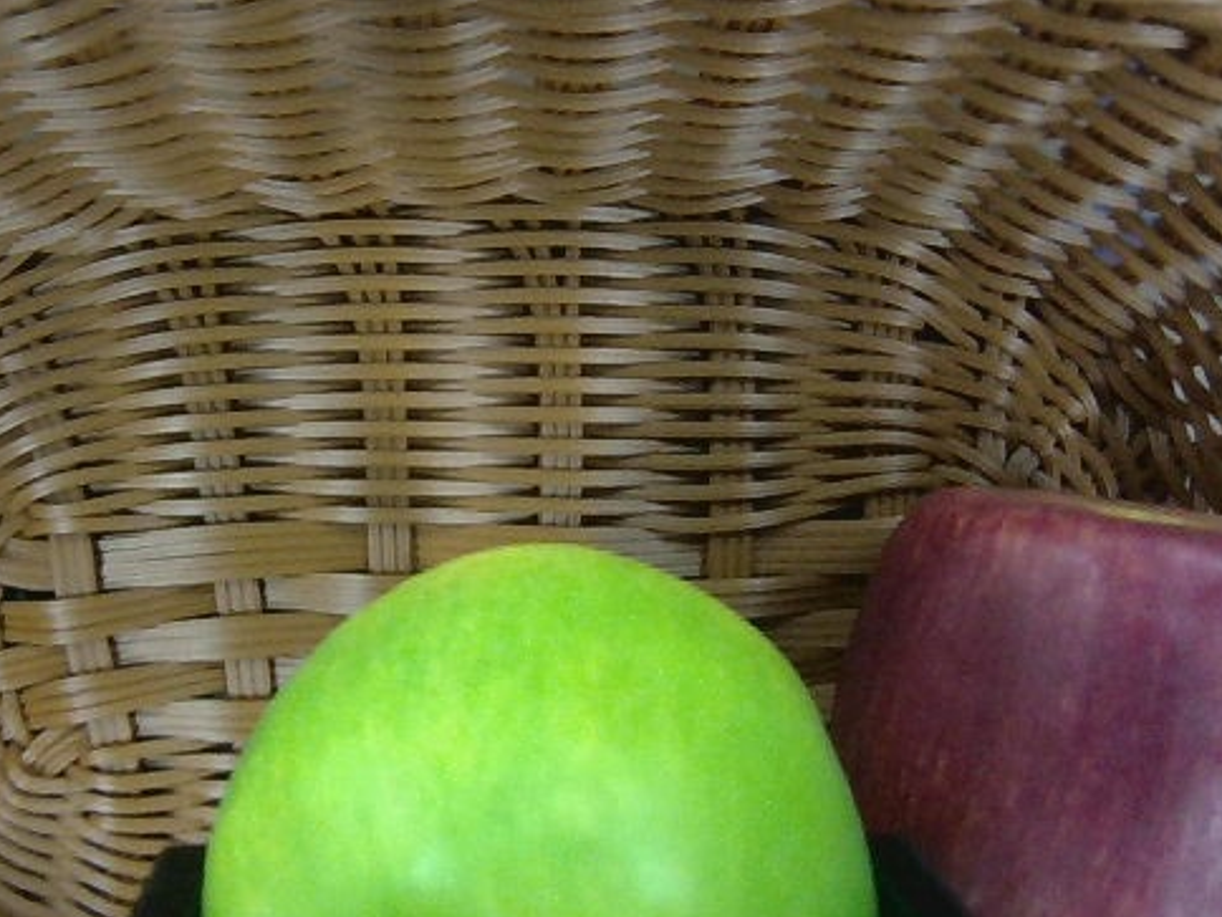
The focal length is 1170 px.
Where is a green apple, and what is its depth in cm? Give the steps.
Location: (541, 817)
Edge pixels: (225, 803), (852, 803)
Size in the image = 852 - 225 = 627 px
Physical size ≈ 7.6 cm
Depth = focal length × physical size / size in the image = 1170 × 7.6 / 627 = 14.2 cm
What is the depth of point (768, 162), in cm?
21.7
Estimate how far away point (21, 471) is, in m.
0.230
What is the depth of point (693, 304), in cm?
22.9
